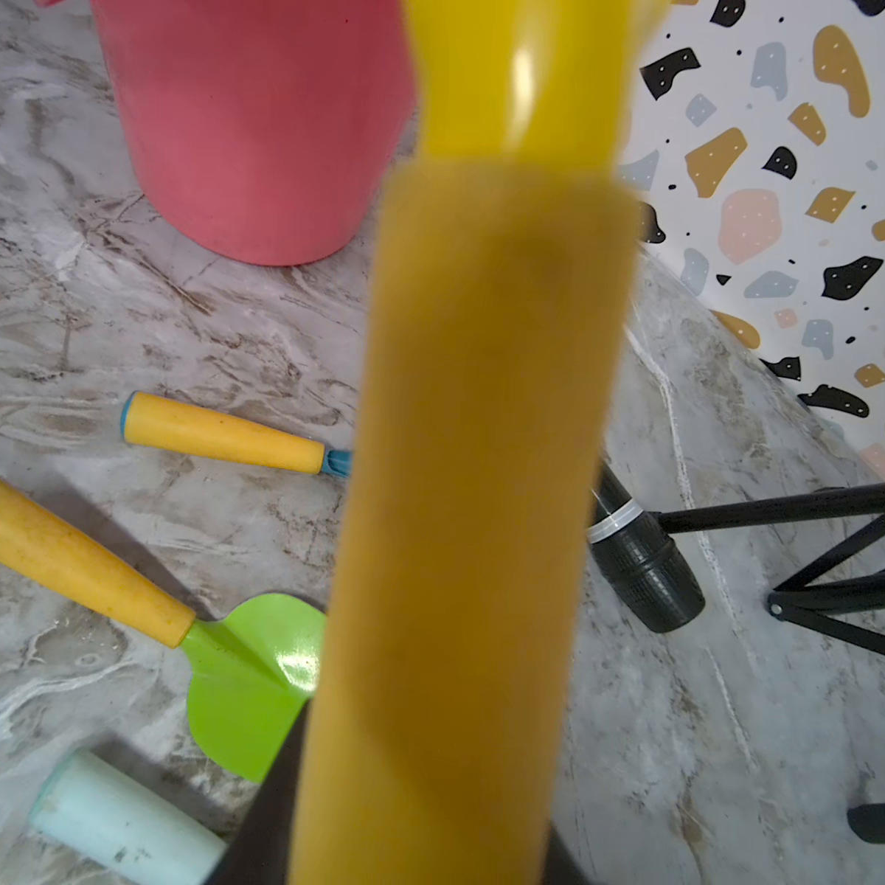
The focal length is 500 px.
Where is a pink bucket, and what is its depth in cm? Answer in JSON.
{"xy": [263, 94], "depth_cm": 22.2}
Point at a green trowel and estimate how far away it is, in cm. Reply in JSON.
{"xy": [254, 653], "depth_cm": 24.1}
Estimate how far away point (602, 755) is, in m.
0.28
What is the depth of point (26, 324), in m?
0.27
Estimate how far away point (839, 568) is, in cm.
39.9
